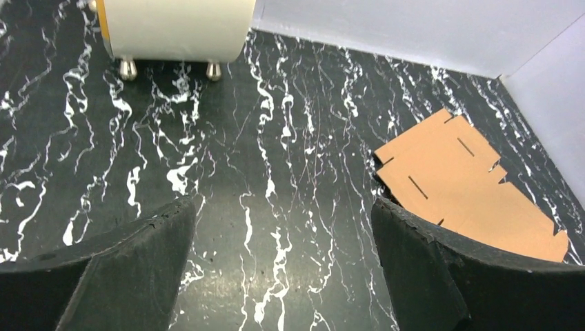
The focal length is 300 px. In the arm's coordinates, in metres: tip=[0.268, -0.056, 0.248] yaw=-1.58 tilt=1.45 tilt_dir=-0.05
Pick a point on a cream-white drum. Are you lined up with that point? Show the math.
Cream-white drum: at (173, 30)
Where the gripper would land if it went straight down: (217, 289)
Offset right in the picture ≈ -0.104 m
Offset up in the picture ≈ 0.271 m
Picture right, in the arm's axes = (cos(yaw), sin(yaw)) = (cos(-1.58), sin(-1.58)) = (-0.009, -1.000)
Picture up, in the arm's axes = (-sin(yaw), cos(yaw)) = (1.000, -0.009)
Move = offset right * picture right + offset up * picture up = -0.104 * (-0.009, -1.000) + 0.271 * (1.000, -0.009) = (0.272, 0.102) m
Goal = tip + move = (0.268, -0.056) + (0.272, 0.102) = (0.540, 0.046) m
Length of the move = sqrt(0.272^2 + 0.102^2) = 0.290 m
Lined up (within 0.02 m)? 0.290 >= 0.02, so no
